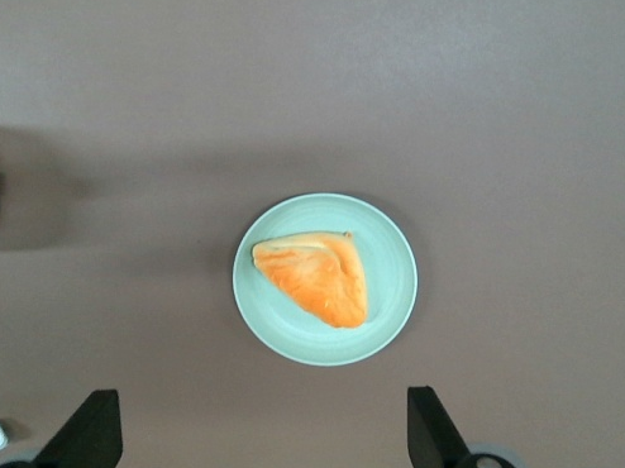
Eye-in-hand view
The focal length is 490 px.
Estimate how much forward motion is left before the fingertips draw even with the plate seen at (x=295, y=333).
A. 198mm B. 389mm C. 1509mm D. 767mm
B

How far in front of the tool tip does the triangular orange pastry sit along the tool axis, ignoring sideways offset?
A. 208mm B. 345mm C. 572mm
B

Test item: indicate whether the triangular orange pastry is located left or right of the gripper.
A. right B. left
A

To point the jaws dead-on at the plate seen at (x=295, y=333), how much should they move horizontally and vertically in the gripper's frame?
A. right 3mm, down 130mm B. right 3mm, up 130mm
A

